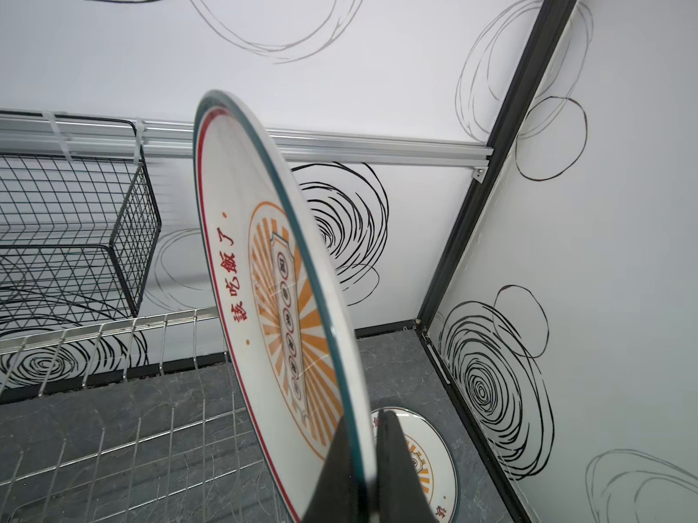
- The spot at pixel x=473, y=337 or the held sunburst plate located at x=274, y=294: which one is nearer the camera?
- the held sunburst plate located at x=274, y=294
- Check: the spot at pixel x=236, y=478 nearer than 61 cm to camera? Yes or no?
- yes
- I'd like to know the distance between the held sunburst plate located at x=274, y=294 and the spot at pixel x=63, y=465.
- 54.0 cm
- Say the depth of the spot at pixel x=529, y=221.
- 46.9 cm
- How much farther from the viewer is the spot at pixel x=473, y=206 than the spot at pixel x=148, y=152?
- 19.5 cm
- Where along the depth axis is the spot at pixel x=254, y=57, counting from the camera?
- 35.3 cm
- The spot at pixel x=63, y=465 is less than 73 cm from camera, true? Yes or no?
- yes
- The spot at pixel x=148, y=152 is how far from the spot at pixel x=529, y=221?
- 55.4 cm
